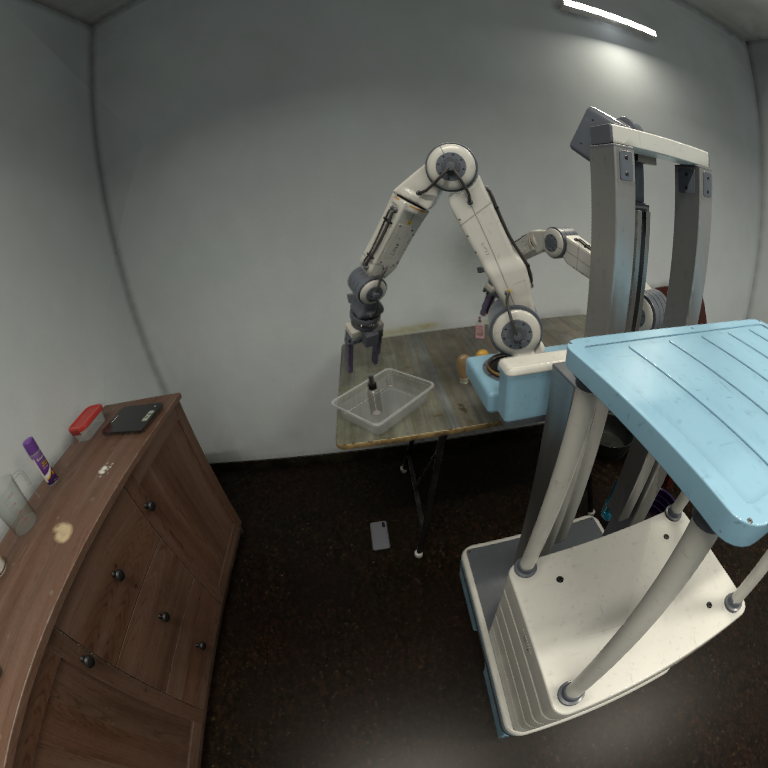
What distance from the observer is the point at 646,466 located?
0.634m

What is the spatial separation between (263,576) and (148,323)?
4.344ft

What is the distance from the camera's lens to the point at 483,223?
572mm

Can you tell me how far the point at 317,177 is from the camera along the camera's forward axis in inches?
49.14

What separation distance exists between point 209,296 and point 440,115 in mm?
1270

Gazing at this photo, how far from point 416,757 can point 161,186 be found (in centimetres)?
234.4

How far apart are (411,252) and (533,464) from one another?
1.227 metres

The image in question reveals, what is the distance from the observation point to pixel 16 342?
0.723 m

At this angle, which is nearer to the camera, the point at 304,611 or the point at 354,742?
the point at 354,742

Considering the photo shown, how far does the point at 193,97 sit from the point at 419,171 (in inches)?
50.54

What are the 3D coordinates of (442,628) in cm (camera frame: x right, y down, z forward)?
(21.2, 88.8, 107.2)

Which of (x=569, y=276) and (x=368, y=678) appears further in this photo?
(x=569, y=276)

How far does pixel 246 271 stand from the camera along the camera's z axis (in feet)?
4.665

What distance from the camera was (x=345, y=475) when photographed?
6.111ft

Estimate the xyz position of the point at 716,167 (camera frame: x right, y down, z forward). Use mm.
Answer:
(1921, -1251, 1129)

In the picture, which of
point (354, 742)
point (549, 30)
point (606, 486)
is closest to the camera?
point (354, 742)

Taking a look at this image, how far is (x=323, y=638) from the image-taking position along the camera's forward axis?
1.077 m

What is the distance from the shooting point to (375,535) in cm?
148.7

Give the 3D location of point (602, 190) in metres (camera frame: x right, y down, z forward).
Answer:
(0.311, -0.275, 0.388)

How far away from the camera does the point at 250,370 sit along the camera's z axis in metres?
1.659

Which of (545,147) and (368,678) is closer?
(368,678)

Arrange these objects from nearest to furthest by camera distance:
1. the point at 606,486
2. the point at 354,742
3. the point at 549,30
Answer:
the point at 354,742, the point at 549,30, the point at 606,486

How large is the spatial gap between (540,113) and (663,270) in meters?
1.075
